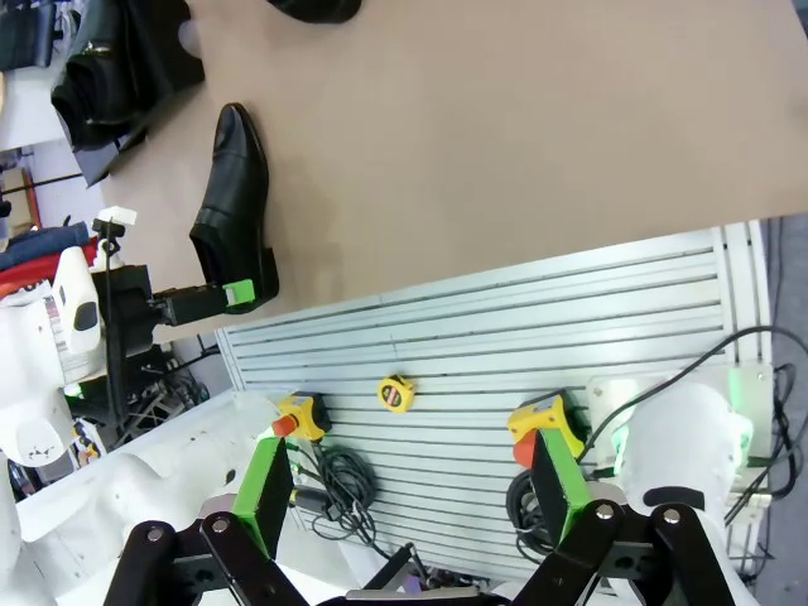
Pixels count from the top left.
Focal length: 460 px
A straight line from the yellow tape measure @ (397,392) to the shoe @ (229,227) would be 36.3 centimetres long.
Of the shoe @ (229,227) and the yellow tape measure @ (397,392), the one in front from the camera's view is the shoe.
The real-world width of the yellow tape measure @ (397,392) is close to 6.1 centimetres.
